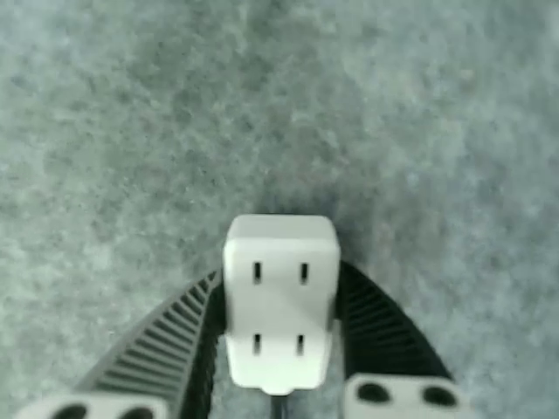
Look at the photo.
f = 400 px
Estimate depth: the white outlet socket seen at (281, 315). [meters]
0.099 m
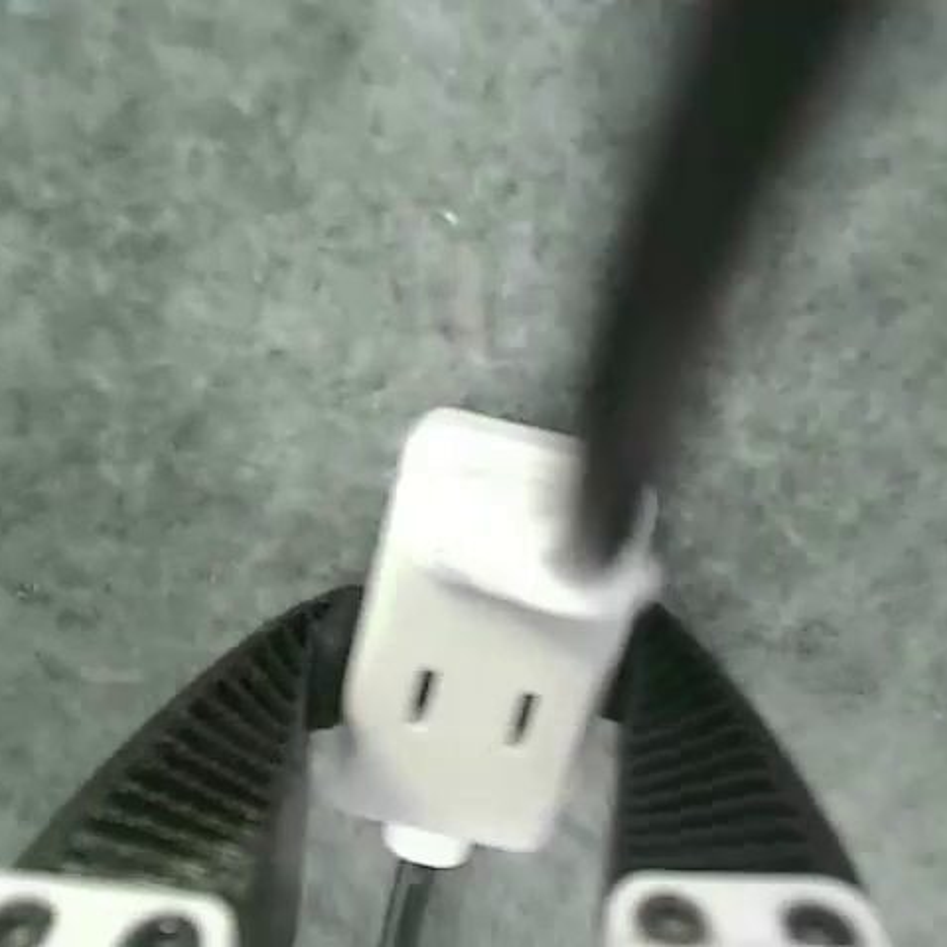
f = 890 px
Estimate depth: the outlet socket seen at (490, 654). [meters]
0.112 m
